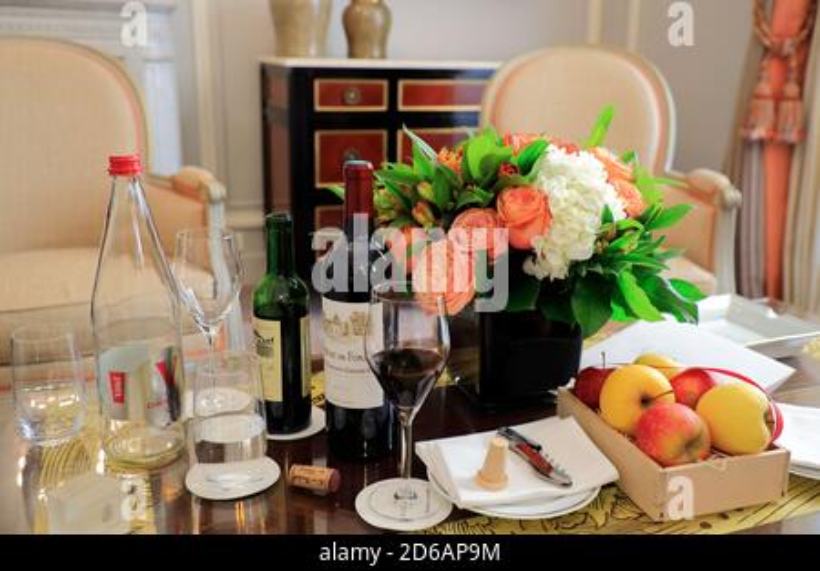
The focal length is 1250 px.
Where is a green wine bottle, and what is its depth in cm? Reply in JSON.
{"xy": [283, 332], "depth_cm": 127.8}
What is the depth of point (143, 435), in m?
1.30
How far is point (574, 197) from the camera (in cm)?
126.6
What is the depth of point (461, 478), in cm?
120.1
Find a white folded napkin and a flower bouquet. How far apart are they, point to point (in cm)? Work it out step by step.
White folded napkin: pixel (518, 471), depth ~ 122.1 cm
Flower bouquet: pixel (531, 247), depth ~ 129.5 cm
Offset in the image plane ~ 22.1 cm
Depth offset = 129.5 - 122.1 = 7.4 cm
Distance = sqrt(offset in the image plane**2 + depth offset**2) = sqrt(22.1**2 + 7.4**2) = 23.3 cm
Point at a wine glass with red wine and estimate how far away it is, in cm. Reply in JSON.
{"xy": [405, 387], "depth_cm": 114.3}
